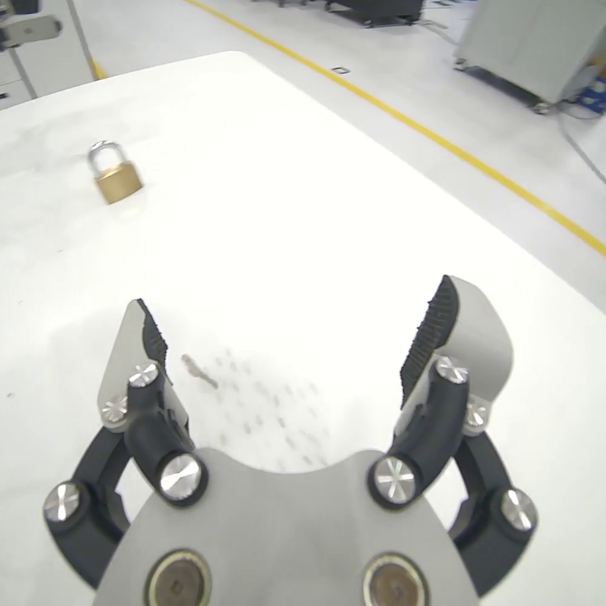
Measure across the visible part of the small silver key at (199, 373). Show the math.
Real size: about 3.7 cm
Opposite edges: (181, 356), (214, 388)
Apparent size = sqrt((214 - 181)^2 + (388 - 356)^2) = 46 px
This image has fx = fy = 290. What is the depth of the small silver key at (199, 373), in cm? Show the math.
Distance from the camera = focal length * real size / apparent size = 290 * 3.7 / 46 = 23.3 cm
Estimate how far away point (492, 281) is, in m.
0.286
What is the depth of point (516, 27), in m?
2.143
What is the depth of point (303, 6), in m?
3.654
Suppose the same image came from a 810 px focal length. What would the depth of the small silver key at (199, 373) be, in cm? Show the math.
Distance from the camera = focal length * real size / apparent size = 810 * 3.7 / 46 = 65.2 cm
